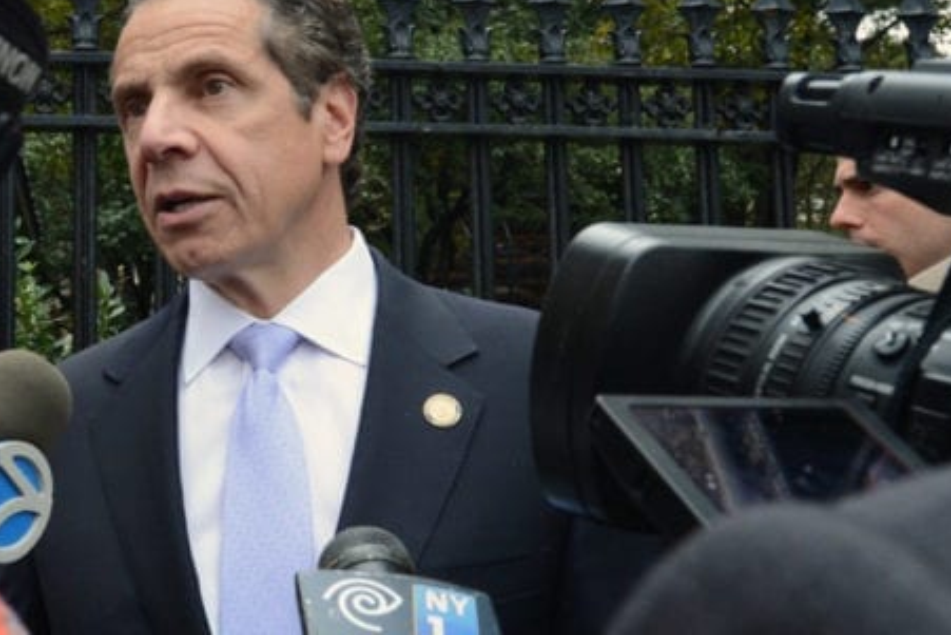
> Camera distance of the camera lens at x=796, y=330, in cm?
Around 110.3cm.
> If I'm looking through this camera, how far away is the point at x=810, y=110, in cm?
Around 113.6cm.
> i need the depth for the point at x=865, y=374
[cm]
Around 106.1cm.
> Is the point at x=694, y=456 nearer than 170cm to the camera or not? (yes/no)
Yes.
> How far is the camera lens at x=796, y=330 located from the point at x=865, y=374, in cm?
Around 4.6cm.
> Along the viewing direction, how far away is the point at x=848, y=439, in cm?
Around 102.2cm.
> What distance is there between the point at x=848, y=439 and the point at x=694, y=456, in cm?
Around 5.3cm.
